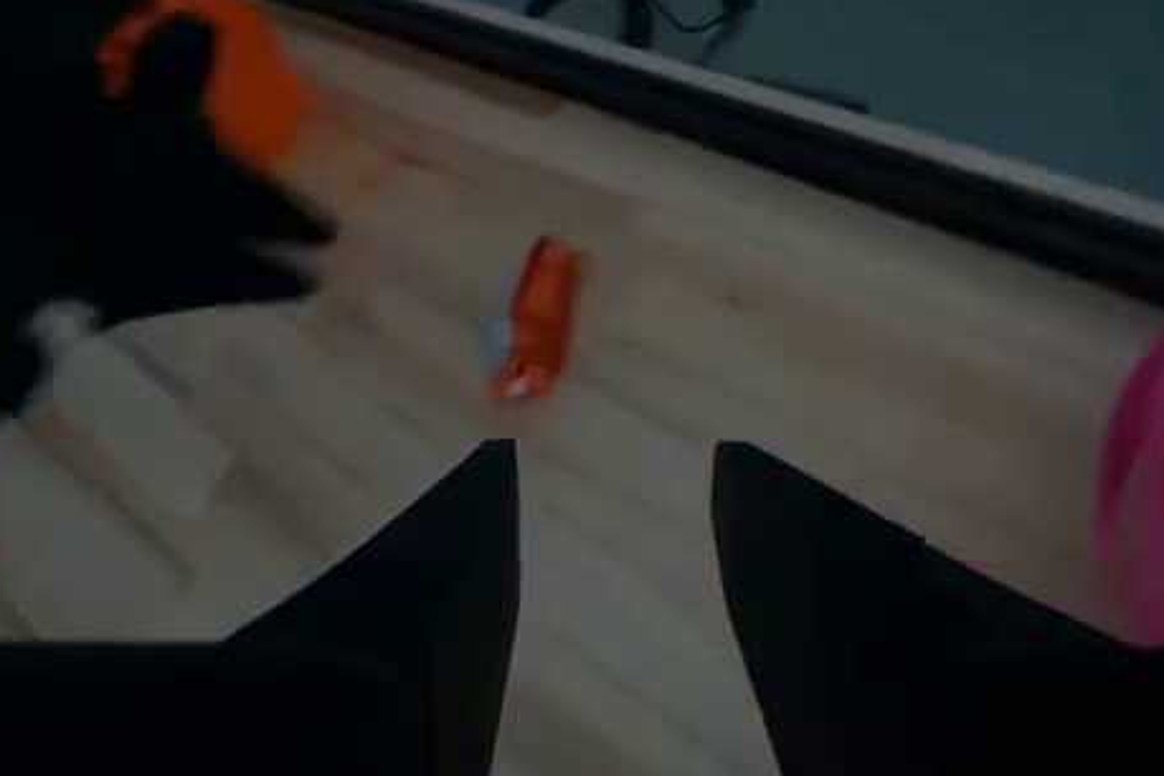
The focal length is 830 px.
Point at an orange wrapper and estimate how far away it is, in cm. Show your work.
Position in the image: (531, 336)
Edge pixels: (522, 398), (551, 239)
Size in pixels = √((551 − 522)² + (398 − 239)²) = 162 px
True size ≈ 7.5 cm
Distance from the camera = focal length × true size / size in pixels = 830 × 7.5 / 162 = 38.4 cm
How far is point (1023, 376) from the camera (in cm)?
30.9
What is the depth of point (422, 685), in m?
0.054
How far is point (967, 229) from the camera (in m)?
0.334
